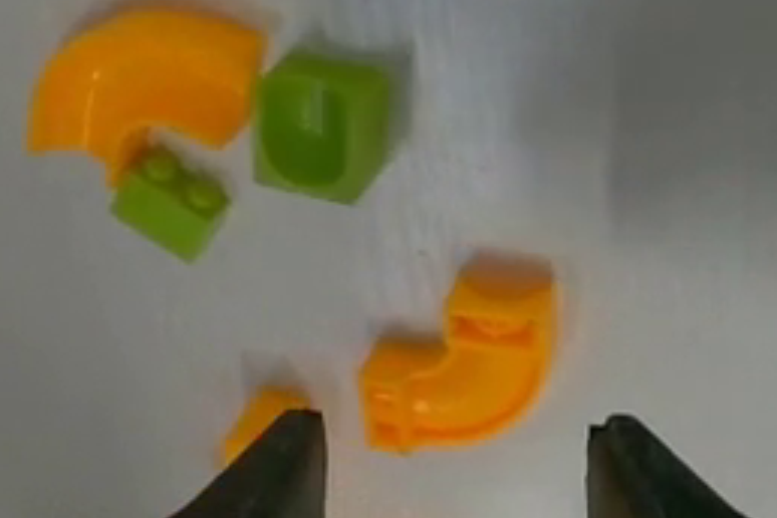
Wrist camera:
- Which side of the photo is the smaller green brick at pixel x=170, y=203 not on, right or left?
- right
- Sweeping upward from the bottom border of the picture, would the smaller green brick at pixel x=170, y=203 be reached after the orange curved brick at pixel x=164, y=64?
- no
